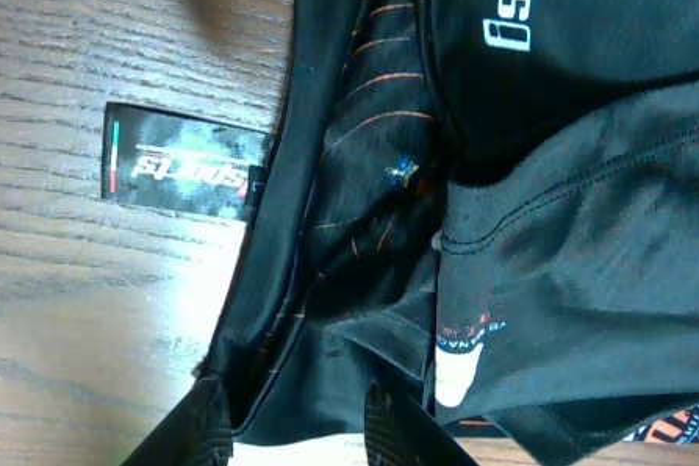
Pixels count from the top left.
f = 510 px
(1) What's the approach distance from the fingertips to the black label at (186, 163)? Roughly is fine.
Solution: 7 centimetres
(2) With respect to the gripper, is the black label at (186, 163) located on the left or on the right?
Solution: left
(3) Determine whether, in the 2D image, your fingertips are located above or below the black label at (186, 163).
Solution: below
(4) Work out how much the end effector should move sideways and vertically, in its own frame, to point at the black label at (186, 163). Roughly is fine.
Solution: 3 centimetres to the left / 2 centimetres up
